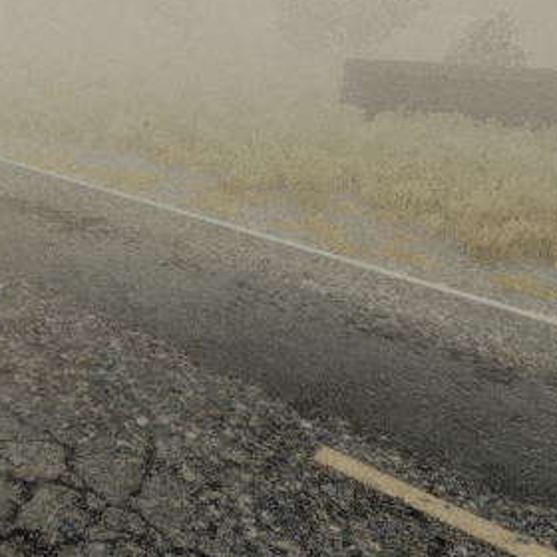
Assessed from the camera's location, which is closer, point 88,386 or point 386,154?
point 88,386

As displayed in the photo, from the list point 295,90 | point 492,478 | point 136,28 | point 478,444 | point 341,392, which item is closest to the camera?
point 492,478

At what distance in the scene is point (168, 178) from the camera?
10.8 meters

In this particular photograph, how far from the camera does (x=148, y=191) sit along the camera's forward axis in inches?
382

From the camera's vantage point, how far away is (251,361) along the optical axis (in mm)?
5462

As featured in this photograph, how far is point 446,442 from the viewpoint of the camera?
16.0 ft

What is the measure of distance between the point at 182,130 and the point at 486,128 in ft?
24.9

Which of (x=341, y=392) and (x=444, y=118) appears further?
(x=444, y=118)

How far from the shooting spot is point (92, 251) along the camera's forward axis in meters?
7.07

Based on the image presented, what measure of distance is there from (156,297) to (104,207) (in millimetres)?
2824

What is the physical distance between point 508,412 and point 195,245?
3913mm

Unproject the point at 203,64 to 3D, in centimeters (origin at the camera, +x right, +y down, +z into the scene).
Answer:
(-281, -780, 2294)

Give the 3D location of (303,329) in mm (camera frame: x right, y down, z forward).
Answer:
(192, 471, 6114)

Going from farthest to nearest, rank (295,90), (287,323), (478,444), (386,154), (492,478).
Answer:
(295,90)
(386,154)
(287,323)
(478,444)
(492,478)

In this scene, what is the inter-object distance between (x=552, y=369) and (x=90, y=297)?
4.28m

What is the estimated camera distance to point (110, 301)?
6048 millimetres

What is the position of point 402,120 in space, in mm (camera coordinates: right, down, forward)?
(2689, -3602, 15092)

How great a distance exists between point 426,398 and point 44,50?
21.7m

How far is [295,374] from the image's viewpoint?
537 cm

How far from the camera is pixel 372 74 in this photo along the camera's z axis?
1605 cm

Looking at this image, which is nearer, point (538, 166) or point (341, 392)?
point (341, 392)

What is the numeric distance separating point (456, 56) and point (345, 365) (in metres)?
18.2

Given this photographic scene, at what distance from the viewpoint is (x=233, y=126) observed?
13526mm
